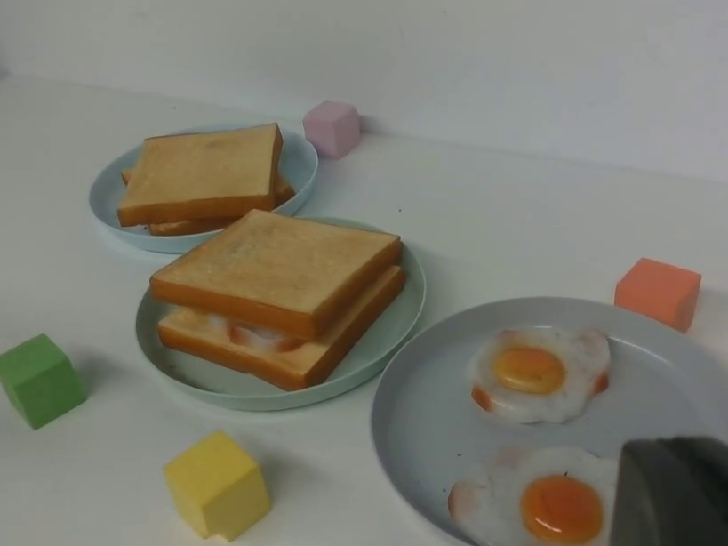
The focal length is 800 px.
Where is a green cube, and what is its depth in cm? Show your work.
Location: (36, 372)
Edges: (20, 344), (59, 415)
Size in the image = √((59 − 20)² + (415 − 344)²) = 81 px
Real size ≈ 4.8 cm
Distance from the camera = focal length × real size / size in the image = 800 × 4.8 / 81 = 47.4 cm
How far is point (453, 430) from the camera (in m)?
0.431
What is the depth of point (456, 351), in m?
0.475
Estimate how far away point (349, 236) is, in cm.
52.8
